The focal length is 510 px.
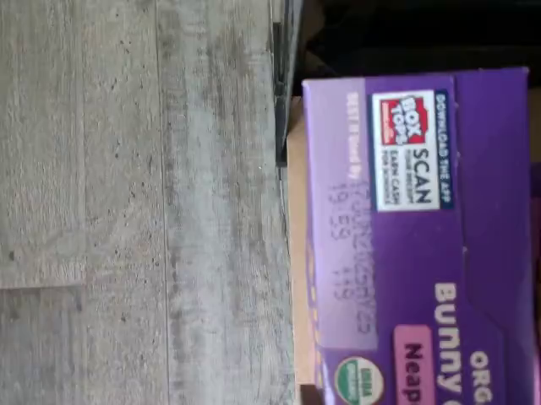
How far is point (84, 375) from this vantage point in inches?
14.38

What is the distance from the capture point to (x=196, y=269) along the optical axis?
37.4cm

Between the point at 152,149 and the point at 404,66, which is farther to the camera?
the point at 152,149

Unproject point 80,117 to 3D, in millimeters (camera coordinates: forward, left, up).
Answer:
(379, 146, 70)

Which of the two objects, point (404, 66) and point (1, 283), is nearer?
point (404, 66)

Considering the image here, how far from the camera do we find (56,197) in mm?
374

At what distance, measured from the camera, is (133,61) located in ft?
1.26

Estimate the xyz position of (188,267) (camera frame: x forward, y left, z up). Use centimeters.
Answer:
(37.4, 6.5, -4.1)

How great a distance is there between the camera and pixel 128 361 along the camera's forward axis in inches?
14.45

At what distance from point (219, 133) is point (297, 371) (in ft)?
0.59

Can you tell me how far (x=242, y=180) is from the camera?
38.0 centimetres

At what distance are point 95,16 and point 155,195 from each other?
143 millimetres

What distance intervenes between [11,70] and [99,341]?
0.21 m

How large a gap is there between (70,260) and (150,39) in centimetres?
17.4

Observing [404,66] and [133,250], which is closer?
[404,66]

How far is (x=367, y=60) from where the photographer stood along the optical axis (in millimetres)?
258

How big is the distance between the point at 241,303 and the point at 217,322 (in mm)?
22

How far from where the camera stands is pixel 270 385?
0.37 m

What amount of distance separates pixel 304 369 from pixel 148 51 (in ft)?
0.84

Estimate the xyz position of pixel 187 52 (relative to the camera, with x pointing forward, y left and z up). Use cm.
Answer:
(38.6, 6.8, 12.0)

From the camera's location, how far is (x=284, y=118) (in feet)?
0.97
